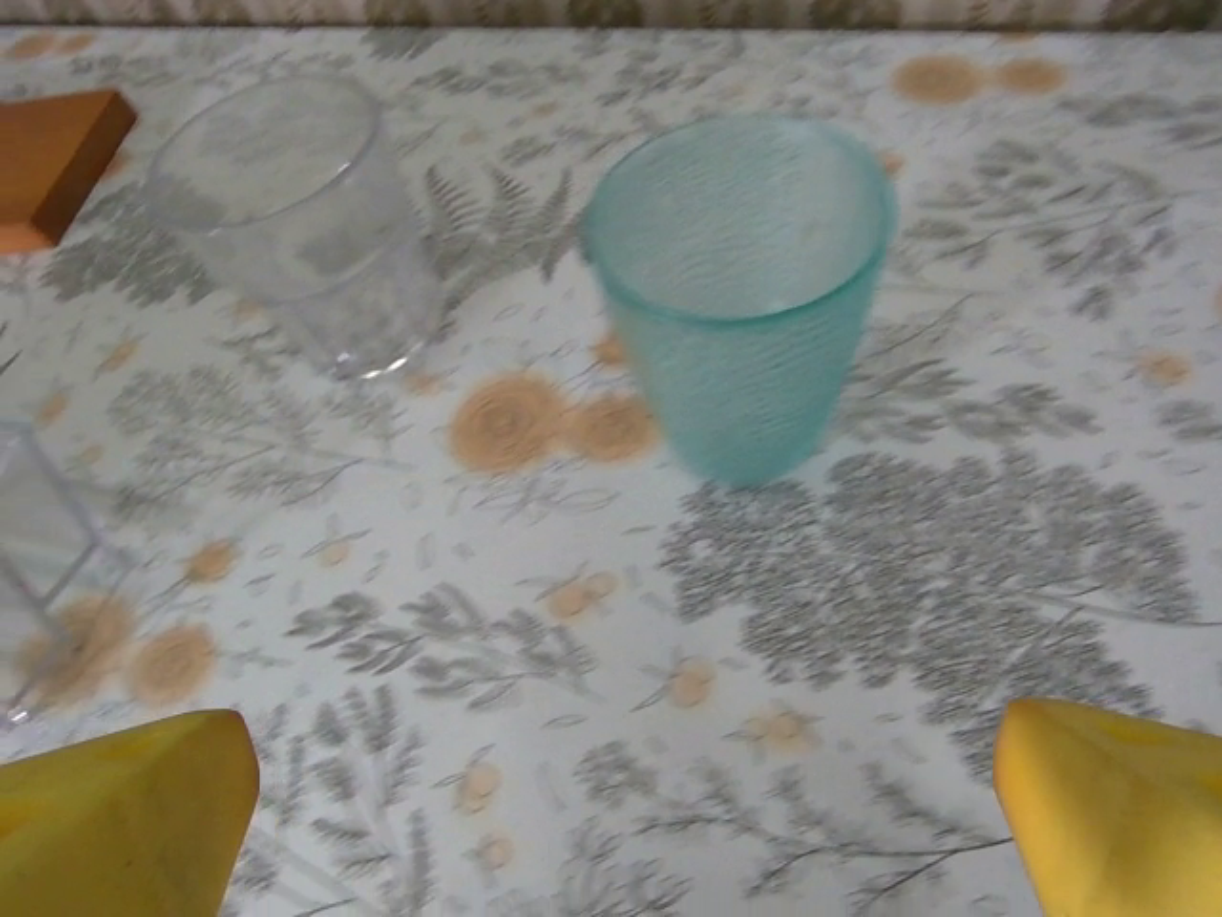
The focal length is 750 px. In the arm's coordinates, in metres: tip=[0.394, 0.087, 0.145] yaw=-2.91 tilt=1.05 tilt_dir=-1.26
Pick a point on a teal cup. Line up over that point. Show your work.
Teal cup: pixel (736, 237)
Spot straight below the gripper: (693, 864)
Error right in the image ~ 0.030 m
Error up in the image ~ 0.162 m
Image right, in the arm's axes = (cos(yaw), sin(yaw)) = (cos(-2.91), sin(-2.91)) = (-0.973, -0.230)
Image up, in the arm's axes = (-sin(yaw), cos(yaw)) = (0.230, -0.973)
Move = error right * image right + error up * image up = 0.030 * (-0.973, -0.230) + 0.162 * (0.230, -0.973) = (0.008, -0.165) m
Target = tip + move = (0.394, 0.087) + (0.008, -0.165) = (0.402, -0.078) m
Length of the move = sqrt(0.008**2 + (-0.165)**2) = 0.165 m
Lined up to begin with (within 0.02 m)? 0.165 >= 0.02, so no
